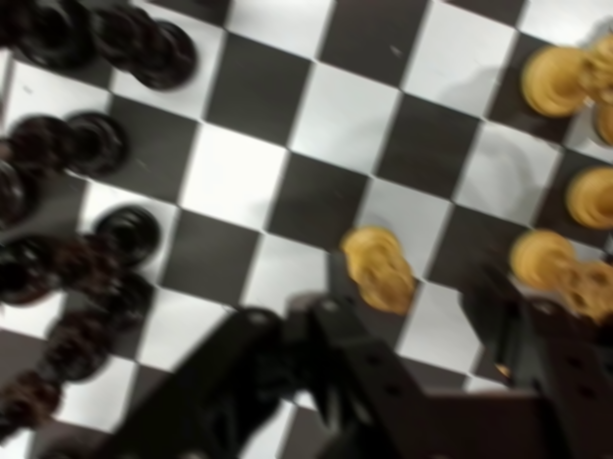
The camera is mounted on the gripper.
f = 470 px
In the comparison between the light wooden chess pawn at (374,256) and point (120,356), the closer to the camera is the light wooden chess pawn at (374,256).
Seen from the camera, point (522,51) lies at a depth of twenty centimetres.
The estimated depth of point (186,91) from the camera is twenty centimetres.
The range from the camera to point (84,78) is twenty centimetres.
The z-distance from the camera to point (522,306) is twelve centimetres.
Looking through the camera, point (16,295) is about twenty-one centimetres away.
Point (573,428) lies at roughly seven centimetres from the camera.
